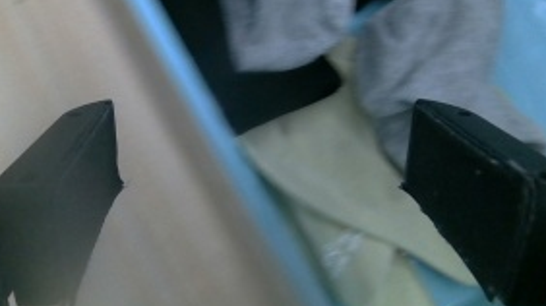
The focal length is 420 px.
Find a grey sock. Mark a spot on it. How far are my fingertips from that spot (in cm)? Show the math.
Where the fingertips would meet: pixel (257, 125), depth ≈ 11.2 cm
Grey sock: pixel (428, 39), depth ≈ 17.9 cm
Ahead = object depth − fingertip depth = 17.9 − 11.2 = 6.7 cm
Right of the fingertips ≈ 7.8 cm
Down from the fingertips ≈ -3.2 cm
Total distance = √(ahead² + right² + down²) = √(6.7² + 7.8² + (-3.2)²) = 10.8 cm
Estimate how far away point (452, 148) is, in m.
0.082
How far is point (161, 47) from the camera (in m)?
0.129
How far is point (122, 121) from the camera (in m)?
0.211
